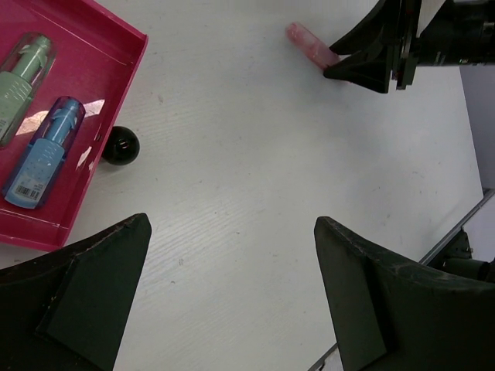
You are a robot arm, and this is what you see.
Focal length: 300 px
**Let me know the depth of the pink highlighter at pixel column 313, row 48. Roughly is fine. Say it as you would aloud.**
thirty-seven centimetres

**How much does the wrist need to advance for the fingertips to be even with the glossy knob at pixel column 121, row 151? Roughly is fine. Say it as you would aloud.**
eight centimetres

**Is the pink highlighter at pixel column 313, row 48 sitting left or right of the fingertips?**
right

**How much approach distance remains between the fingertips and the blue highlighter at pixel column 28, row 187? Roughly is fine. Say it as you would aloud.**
five centimetres

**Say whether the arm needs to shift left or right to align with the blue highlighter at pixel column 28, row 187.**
left

